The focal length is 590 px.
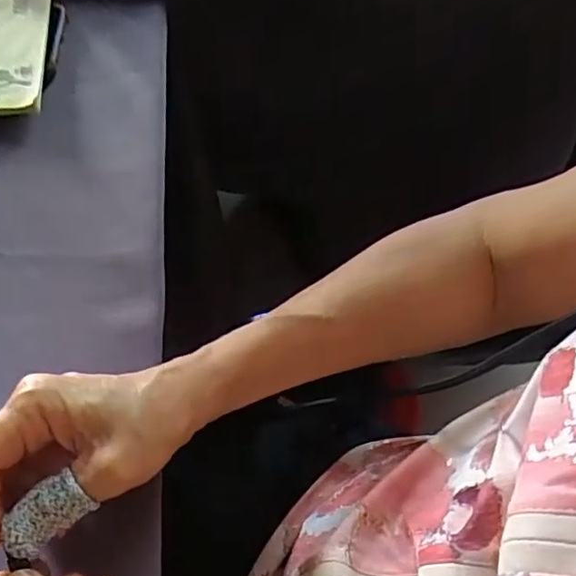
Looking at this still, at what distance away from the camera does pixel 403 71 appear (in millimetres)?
646

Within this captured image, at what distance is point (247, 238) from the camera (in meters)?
0.786

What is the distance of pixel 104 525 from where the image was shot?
0.275m

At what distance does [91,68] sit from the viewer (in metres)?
0.493

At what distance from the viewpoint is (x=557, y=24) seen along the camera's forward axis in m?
0.655

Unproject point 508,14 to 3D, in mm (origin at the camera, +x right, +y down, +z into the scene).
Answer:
(178, -216, 633)

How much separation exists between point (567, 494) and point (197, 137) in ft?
1.727

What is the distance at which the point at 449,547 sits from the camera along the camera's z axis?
0.235 metres

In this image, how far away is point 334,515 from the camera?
326 millimetres

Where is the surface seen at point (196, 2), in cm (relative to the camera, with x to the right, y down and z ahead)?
(-8.3, -21.7, 55.3)

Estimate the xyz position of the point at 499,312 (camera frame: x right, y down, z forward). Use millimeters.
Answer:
(114, 21, 366)

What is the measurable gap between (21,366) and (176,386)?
0.403ft

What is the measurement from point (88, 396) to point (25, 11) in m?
0.378

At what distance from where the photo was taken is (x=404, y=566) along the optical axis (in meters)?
0.274

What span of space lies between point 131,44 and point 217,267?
0.331 metres

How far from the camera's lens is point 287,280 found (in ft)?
2.747
